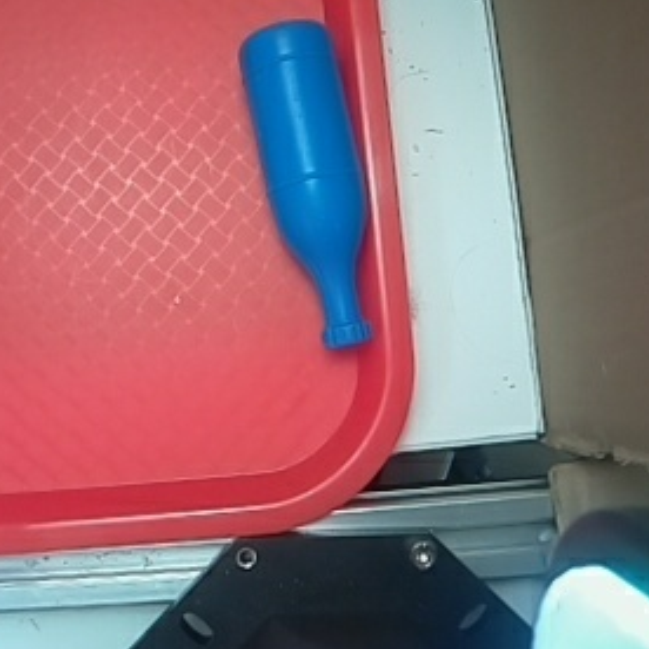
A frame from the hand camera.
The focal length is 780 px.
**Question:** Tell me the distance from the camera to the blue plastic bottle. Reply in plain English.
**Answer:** Roughly 26.3 cm from the viewpoint.

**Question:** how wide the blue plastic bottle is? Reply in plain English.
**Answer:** 3.3 cm, roughly.

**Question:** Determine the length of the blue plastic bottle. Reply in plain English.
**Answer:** It measures roughly 11.3 cm.

